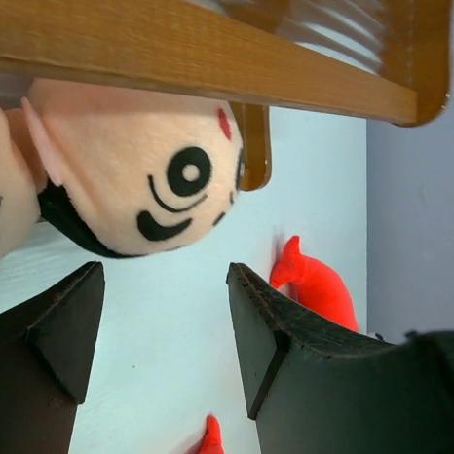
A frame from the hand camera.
Tell the distance of the fingers tips to the shelf rail seen at x=160, y=50.
1) 5 in 2) 3 in 3) 2 in
2) 3 in
